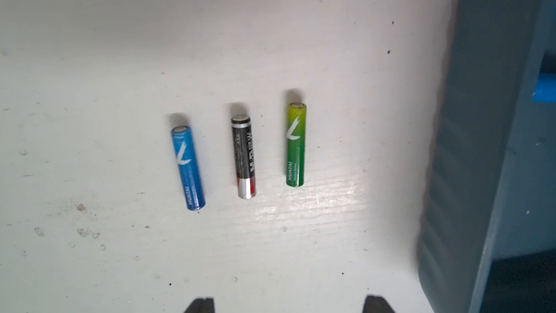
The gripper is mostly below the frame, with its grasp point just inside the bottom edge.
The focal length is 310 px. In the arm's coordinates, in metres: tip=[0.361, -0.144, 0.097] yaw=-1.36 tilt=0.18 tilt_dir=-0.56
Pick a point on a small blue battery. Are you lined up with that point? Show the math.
Small blue battery: pixel (182, 134)
Where the gripper would land: (273, 178)
Offset right in the image ≈ -0.046 m
Offset up in the image ≈ 0.030 m
Image right, in the arm's axes = (cos(yaw), sin(yaw)) = (cos(-1.36), sin(-1.36)) = (0.209, -0.978)
Image up, in the arm's axes = (-sin(yaw), cos(yaw)) = (0.978, 0.209)
Move = offset right × image right + offset up × image up = -0.046 × (0.209, -0.978) + 0.030 × (0.978, 0.209) = (0.020, 0.051) m
Target = tip + move = (0.361, -0.144) + (0.020, 0.051) = (0.381, -0.093) m
Distance to move = √(0.020² + 0.051²) = 0.055 m
Lined up (within 0.02 m)? 0.055 ≥ 0.02, so no
